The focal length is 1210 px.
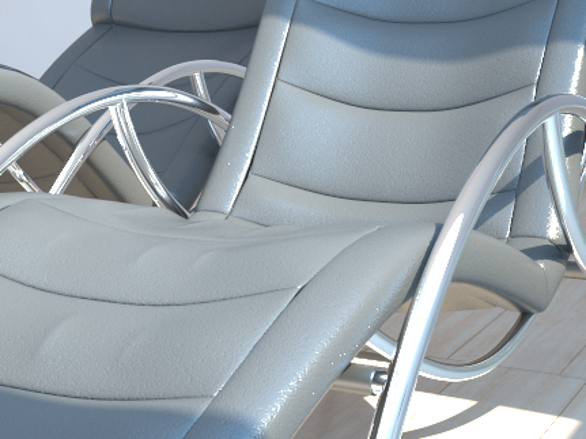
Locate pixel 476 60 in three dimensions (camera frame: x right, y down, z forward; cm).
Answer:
(34, -29, 221)

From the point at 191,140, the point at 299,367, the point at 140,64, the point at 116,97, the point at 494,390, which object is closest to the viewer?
the point at 299,367

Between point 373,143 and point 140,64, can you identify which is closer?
point 373,143

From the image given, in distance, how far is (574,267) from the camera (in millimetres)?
2252

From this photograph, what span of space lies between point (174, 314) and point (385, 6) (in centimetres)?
118

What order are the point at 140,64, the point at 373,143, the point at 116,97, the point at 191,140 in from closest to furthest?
the point at 116,97 < the point at 373,143 < the point at 191,140 < the point at 140,64

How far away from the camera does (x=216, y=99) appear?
2.98 meters

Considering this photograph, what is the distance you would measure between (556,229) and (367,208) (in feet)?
1.16

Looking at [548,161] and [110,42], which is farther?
[110,42]

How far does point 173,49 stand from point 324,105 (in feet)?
3.67

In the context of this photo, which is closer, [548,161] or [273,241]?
[273,241]

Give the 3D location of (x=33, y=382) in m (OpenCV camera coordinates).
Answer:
(-0.28, 0.18, 1.33)

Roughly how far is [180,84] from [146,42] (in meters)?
0.28

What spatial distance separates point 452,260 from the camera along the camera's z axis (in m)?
1.39

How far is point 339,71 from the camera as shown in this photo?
2323mm

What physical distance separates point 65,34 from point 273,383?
4.96m

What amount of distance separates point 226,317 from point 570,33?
1072 mm

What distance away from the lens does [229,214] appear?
234 cm

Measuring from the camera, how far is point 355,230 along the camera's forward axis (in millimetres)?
1477

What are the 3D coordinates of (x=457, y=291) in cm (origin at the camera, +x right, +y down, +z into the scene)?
(24, 10, 179)

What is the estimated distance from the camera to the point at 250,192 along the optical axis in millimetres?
2246

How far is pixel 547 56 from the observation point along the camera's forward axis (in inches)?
83.4

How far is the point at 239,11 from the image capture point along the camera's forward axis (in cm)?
331
